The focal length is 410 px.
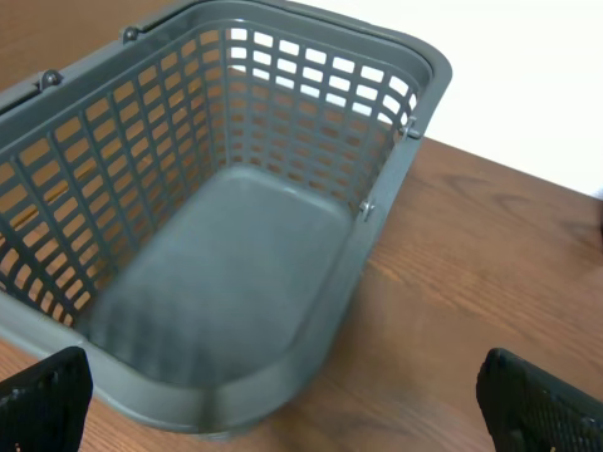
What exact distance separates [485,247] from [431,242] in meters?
0.082

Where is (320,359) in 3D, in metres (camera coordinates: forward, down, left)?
(0.198, 0.065, -0.009)

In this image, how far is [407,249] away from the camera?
60.1 cm

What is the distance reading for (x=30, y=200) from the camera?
0.341 metres

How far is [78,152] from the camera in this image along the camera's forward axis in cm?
39.0

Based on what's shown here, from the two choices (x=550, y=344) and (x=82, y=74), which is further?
(x=550, y=344)

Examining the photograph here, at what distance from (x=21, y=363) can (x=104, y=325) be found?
4.00 inches

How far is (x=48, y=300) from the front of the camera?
41.5 cm

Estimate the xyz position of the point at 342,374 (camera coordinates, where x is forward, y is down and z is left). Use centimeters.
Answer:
(46.9, 17.1, -4.6)

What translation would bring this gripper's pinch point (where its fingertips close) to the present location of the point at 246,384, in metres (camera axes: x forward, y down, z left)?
(0.089, 0.038, 0.019)

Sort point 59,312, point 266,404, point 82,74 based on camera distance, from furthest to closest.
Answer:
point 59,312, point 82,74, point 266,404

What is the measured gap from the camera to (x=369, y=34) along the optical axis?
1.460ft

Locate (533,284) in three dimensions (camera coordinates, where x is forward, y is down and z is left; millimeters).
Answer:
(583, 82, -323)

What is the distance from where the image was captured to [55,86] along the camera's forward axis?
33.1 cm

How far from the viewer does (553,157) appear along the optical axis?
27.89 inches

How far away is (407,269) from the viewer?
0.577 meters

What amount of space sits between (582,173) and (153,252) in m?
0.698

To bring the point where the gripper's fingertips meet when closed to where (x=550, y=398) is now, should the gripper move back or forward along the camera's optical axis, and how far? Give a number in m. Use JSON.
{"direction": "back", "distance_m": 0.021}

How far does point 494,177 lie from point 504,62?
0.189 m

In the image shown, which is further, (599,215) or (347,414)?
(599,215)

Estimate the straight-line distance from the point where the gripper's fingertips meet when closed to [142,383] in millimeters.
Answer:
115

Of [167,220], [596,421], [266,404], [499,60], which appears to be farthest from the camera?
[499,60]

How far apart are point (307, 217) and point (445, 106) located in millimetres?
348

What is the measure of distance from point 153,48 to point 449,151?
54.7cm

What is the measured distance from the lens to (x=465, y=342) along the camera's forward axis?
51.4cm

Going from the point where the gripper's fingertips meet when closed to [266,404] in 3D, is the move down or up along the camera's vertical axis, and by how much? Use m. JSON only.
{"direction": "down", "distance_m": 0.045}

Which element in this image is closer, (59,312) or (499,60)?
(59,312)
